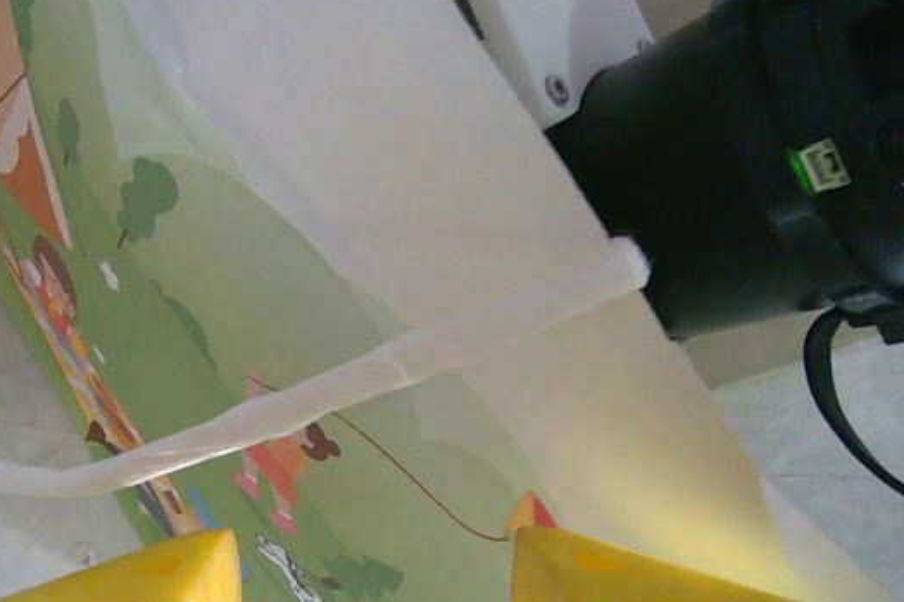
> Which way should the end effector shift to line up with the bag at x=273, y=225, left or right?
Left.
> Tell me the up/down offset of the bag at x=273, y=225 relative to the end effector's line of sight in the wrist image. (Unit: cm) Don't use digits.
Up three centimetres.
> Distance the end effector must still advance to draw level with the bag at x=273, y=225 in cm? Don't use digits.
Five centimetres.
